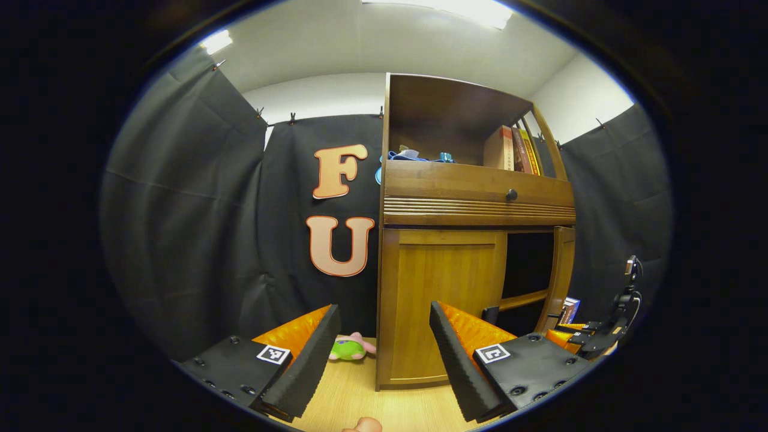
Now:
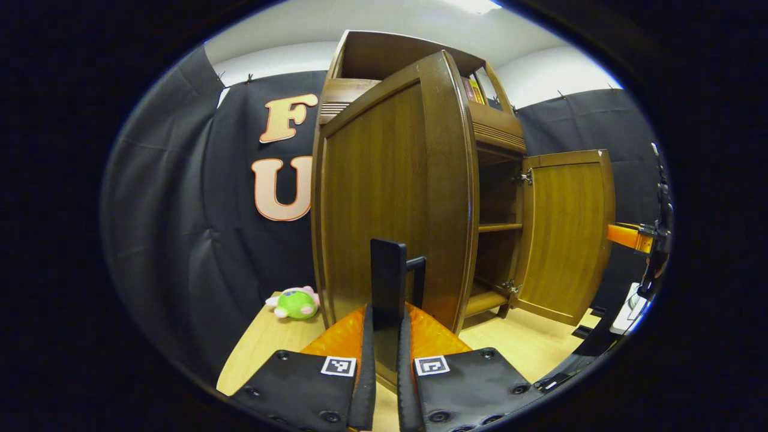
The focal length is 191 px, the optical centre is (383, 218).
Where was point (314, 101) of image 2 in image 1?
[364, 153]
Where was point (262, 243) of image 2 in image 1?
[316, 292]
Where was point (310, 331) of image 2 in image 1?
[356, 370]
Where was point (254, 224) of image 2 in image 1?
[309, 274]
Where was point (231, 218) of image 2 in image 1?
[286, 266]
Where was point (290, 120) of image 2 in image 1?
[342, 175]
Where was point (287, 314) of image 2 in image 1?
[338, 357]
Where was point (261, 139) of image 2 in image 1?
[315, 194]
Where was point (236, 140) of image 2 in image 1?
[287, 190]
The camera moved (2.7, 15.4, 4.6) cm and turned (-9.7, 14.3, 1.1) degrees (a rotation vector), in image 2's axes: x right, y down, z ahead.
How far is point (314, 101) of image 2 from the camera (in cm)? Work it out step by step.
In image 1: (364, 153)
Lens distortion: too large to triangulate
Estimated depth ≈ 74.5 cm
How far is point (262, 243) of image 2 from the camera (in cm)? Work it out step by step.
In image 1: (316, 292)
Lens distortion: too large to triangulate
Estimated depth ≈ 75.6 cm
